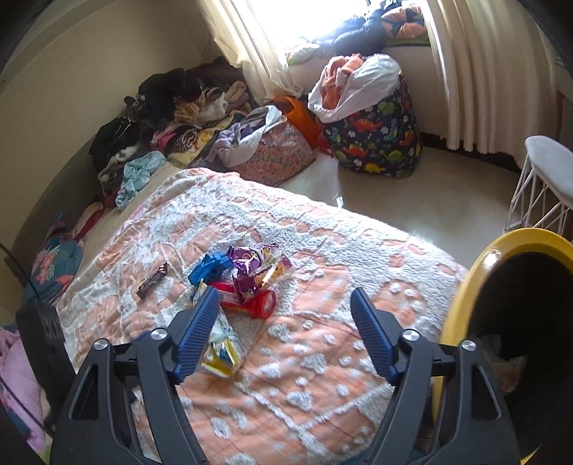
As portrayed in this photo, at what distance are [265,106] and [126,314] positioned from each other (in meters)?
1.402

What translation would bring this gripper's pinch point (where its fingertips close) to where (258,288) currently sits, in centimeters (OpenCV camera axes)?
(-2.8, 1.8, 8.8)

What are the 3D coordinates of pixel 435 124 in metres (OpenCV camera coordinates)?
(0.819, -0.602, 0.883)

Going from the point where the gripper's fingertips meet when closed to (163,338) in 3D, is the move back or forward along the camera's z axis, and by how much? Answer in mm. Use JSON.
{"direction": "back", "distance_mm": 61}

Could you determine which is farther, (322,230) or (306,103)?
(306,103)

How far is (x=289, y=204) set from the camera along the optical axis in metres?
0.353

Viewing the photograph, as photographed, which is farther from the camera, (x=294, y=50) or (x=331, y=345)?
(x=294, y=50)

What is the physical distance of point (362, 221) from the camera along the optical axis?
0.923 ft

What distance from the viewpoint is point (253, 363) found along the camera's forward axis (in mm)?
193

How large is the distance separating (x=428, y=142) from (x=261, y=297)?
52.01 inches

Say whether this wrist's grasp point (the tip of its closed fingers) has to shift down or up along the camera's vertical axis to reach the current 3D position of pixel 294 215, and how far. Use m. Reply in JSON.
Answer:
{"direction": "up", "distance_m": 0.064}

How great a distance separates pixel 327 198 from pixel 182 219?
0.819 metres

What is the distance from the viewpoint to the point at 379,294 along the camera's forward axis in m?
0.199

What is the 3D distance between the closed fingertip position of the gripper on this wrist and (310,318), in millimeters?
95

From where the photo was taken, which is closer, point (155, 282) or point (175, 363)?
point (175, 363)

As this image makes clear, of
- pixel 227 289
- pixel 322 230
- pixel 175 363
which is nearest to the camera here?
pixel 175 363

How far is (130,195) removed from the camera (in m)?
0.980

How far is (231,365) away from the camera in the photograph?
18.3cm

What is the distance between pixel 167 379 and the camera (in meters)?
0.051

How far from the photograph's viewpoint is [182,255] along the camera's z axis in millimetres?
351

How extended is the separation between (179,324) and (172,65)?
2.581 metres

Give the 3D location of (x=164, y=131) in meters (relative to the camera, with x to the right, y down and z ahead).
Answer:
(-0.874, -0.746, 1.293)

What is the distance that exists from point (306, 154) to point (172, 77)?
1161 mm

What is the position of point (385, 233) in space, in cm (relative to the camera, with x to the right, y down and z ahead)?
(12.2, -0.2, 25.1)

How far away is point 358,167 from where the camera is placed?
3.580 feet

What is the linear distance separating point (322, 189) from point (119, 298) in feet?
3.498

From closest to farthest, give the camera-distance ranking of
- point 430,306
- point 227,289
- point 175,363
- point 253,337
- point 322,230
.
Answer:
point 175,363, point 430,306, point 253,337, point 227,289, point 322,230
